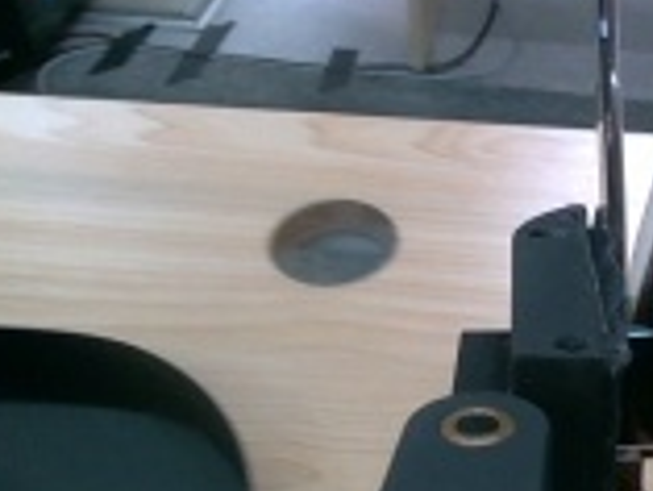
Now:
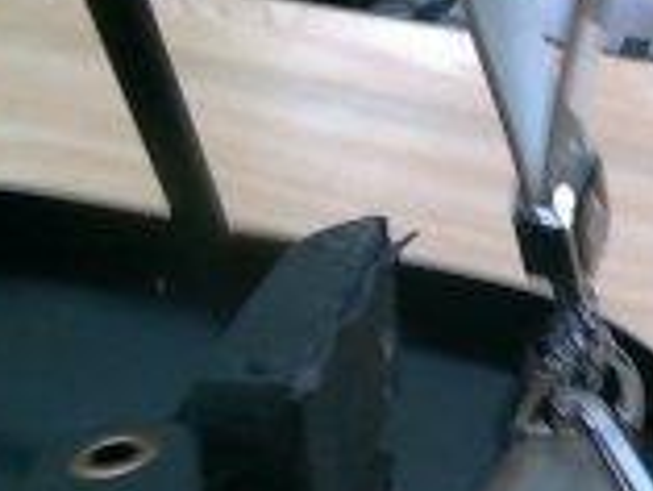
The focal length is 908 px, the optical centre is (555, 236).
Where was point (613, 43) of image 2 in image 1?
[322, 56]
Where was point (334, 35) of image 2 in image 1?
out of view
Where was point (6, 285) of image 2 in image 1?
out of view
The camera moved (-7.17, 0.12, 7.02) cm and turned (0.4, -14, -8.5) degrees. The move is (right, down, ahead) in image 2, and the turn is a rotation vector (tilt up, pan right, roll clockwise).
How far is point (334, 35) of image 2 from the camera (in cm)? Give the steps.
Match in image 1: out of view, so can't triangulate
Depth ≈ 38.5 cm
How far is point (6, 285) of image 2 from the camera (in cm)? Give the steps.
Match in image 1: out of view, so can't triangulate
Depth ≈ 26.6 cm
